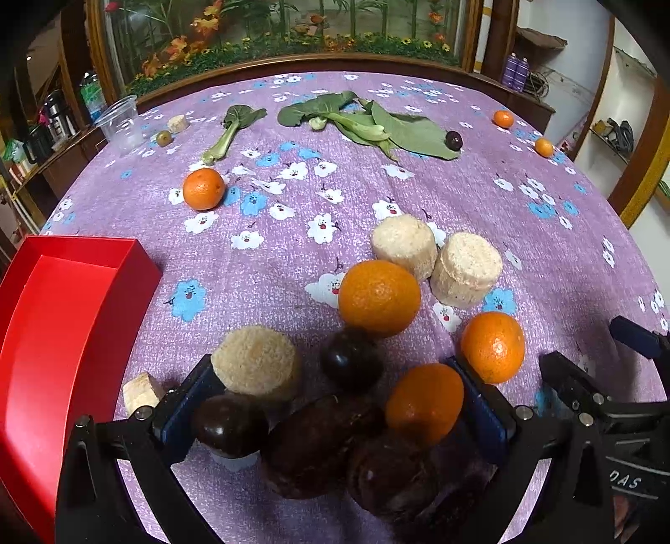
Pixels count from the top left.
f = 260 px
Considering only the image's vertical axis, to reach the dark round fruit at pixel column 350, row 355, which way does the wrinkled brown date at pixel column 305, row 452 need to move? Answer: Up
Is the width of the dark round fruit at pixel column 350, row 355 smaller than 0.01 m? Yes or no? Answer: No
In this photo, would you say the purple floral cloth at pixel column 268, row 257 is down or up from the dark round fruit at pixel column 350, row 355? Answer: Up
